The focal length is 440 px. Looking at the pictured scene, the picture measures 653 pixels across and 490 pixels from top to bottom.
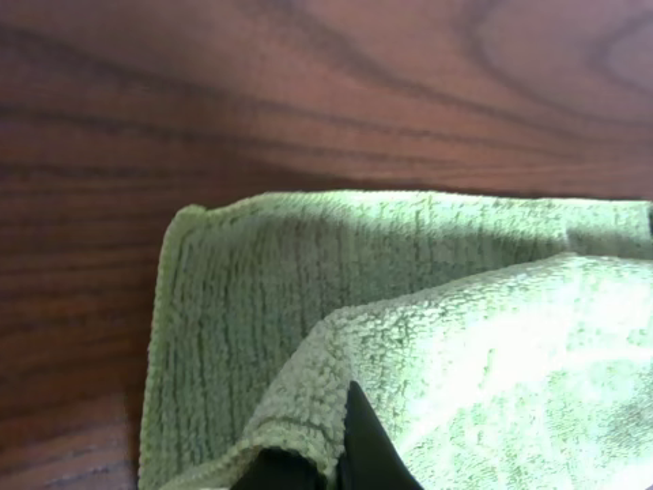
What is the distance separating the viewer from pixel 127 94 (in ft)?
0.391

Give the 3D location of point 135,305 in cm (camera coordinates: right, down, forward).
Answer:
(-5.0, 1.6, 11.5)

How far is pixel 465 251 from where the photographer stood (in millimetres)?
172

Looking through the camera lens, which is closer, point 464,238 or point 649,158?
point 464,238

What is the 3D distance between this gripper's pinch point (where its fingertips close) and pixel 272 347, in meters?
0.034

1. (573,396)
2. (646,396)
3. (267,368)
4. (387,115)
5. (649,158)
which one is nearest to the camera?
(267,368)

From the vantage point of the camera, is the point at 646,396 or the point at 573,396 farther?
the point at 646,396

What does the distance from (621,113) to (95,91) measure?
277 mm

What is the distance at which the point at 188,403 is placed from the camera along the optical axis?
0.114m

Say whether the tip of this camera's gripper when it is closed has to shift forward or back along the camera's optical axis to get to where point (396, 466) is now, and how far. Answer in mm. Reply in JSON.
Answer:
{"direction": "back", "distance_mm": 35}

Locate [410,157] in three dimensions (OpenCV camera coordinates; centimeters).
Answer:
(3.2, -3.3, 16.9)

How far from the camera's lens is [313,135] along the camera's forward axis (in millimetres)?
148

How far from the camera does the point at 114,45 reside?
11.9cm

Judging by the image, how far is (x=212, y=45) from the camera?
0.133 metres

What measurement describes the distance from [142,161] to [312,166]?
0.053 meters

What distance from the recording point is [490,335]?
152 millimetres

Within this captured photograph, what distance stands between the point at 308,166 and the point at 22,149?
0.078 m

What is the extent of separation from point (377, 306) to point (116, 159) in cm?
8.5

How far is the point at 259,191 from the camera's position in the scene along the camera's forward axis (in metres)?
0.136

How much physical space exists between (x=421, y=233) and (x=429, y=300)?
2.7cm

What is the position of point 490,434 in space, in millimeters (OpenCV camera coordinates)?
(61, 71, 164)

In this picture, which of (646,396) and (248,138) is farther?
(646,396)

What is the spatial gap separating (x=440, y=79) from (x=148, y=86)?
0.116m

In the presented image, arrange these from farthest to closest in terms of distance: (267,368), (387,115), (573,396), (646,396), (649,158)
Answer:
(649,158) > (646,396) > (573,396) > (387,115) > (267,368)

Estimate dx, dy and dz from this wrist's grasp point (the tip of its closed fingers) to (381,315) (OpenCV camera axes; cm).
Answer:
(1.8, -1.3, 3.9)

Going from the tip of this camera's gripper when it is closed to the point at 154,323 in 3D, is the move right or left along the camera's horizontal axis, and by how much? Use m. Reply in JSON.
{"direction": "left", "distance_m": 0.044}

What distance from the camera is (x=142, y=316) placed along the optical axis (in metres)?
0.115
